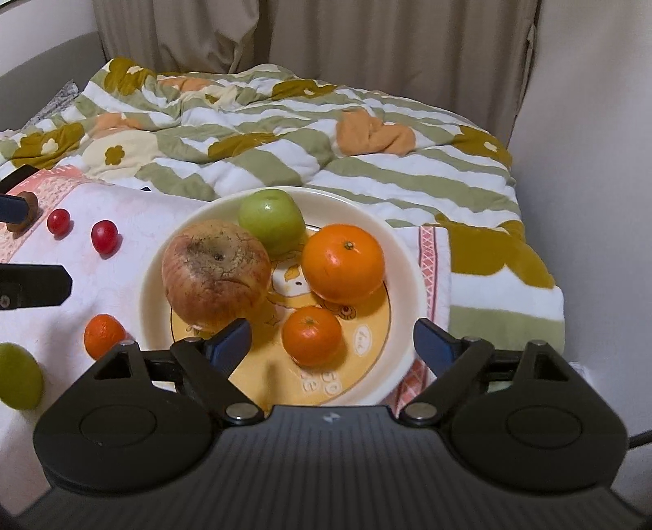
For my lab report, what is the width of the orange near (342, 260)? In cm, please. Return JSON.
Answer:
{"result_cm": 5.7}
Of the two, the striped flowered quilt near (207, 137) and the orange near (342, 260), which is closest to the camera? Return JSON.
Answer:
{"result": "orange"}
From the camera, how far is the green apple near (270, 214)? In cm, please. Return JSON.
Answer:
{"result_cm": 21.7}
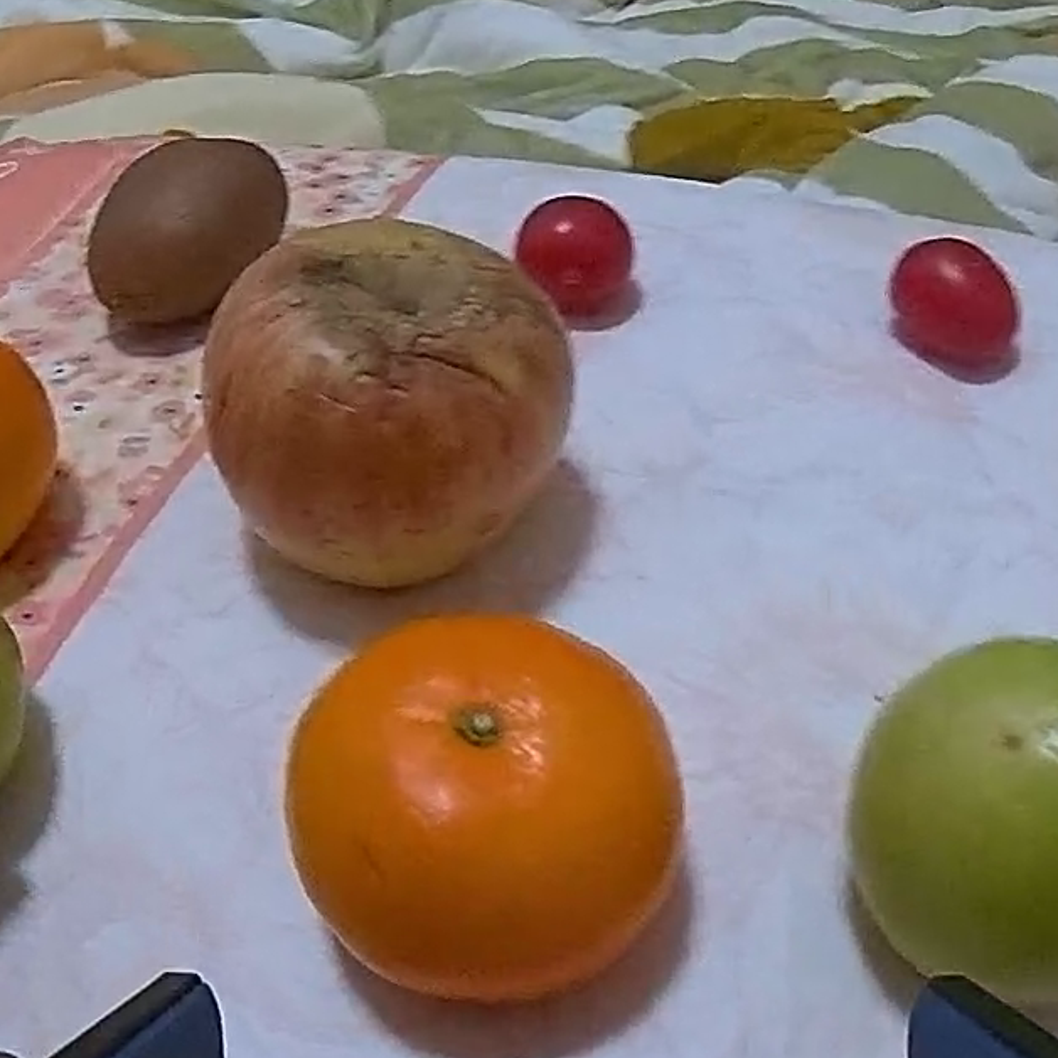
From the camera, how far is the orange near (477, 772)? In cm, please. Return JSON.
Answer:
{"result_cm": 16.7}
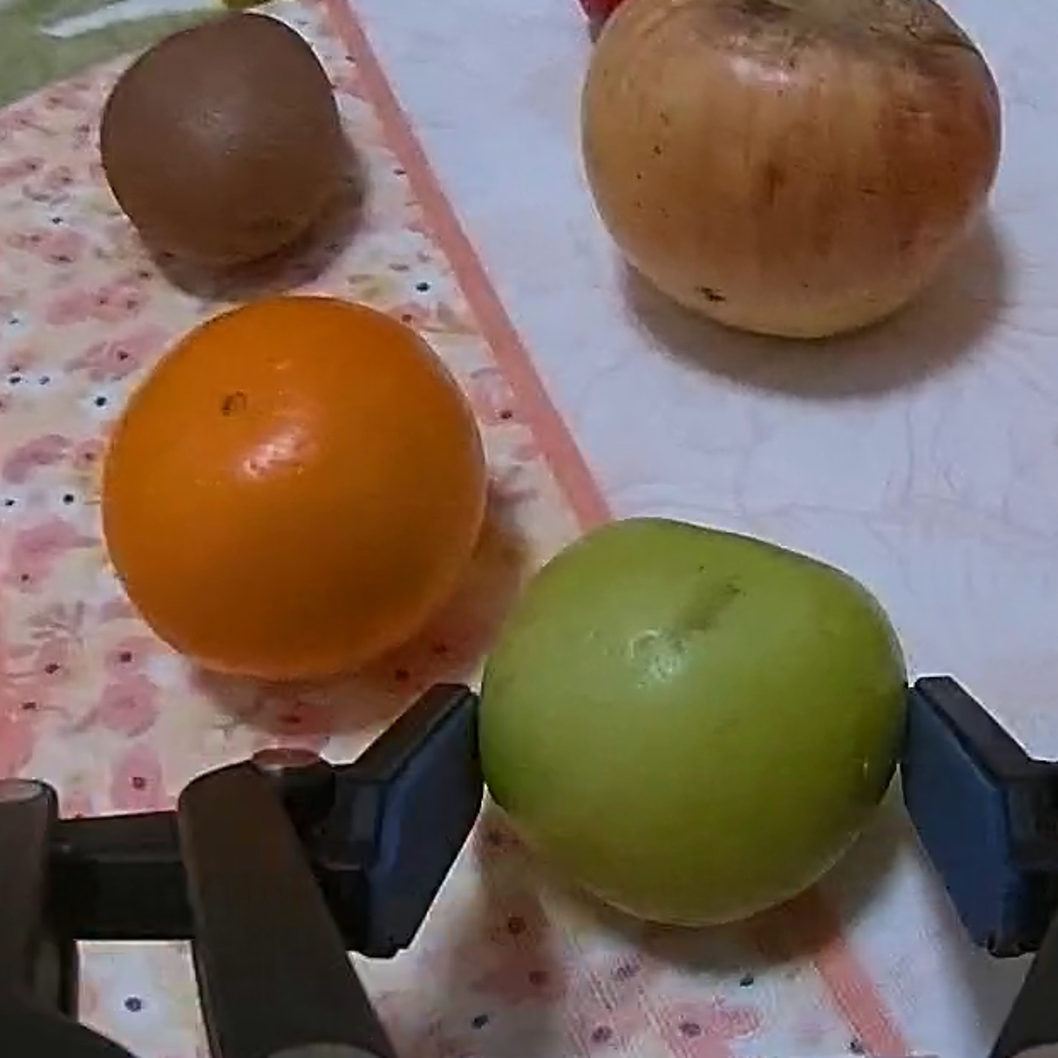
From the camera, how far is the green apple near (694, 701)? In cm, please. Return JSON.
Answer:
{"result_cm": 13.4}
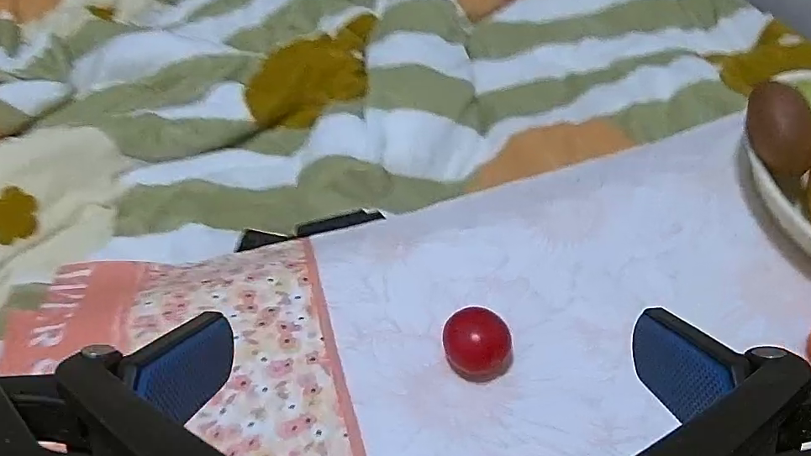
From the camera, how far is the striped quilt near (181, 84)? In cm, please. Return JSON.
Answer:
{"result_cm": 72.8}
